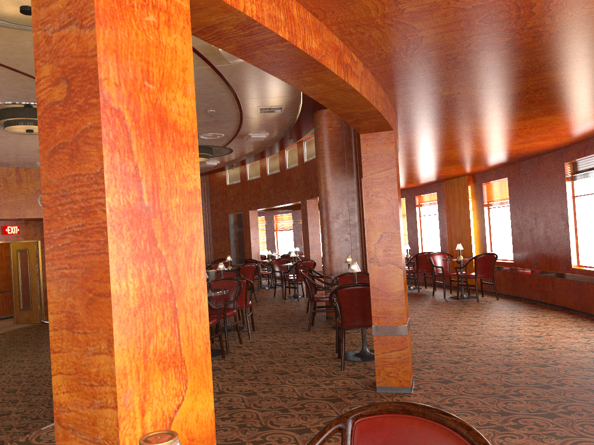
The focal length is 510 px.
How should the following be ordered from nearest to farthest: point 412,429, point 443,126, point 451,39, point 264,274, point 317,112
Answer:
1. point 412,429
2. point 451,39
3. point 443,126
4. point 317,112
5. point 264,274

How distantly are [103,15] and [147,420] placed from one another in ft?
3.34

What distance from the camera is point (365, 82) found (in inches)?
119

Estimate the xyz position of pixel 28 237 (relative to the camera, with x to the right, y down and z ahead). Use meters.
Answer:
(-6.26, 0.19, 12.00)

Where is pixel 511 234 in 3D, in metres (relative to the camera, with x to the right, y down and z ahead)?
(3.69, 0.08, 8.85)

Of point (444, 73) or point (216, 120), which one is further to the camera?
point (216, 120)

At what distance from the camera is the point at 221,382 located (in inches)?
183

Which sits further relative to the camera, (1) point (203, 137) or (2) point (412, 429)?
(1) point (203, 137)

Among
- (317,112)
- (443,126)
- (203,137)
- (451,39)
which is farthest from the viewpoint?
(203,137)

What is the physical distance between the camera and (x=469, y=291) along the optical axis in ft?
33.2

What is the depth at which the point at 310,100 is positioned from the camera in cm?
715

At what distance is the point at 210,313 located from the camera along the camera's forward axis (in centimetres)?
598

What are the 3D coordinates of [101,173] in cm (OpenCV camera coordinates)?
(-47, -14, 125)

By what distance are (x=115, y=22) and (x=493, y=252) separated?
323 inches

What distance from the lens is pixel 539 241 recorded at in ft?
25.7

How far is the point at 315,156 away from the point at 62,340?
930 centimetres

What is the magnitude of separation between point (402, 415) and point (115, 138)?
102 cm

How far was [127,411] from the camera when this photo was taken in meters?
1.26

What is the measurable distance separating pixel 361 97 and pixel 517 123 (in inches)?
108

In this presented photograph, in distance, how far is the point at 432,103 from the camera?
405 cm

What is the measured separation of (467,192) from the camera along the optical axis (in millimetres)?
9900

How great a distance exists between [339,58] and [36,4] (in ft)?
5.05

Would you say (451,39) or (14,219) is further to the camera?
(14,219)
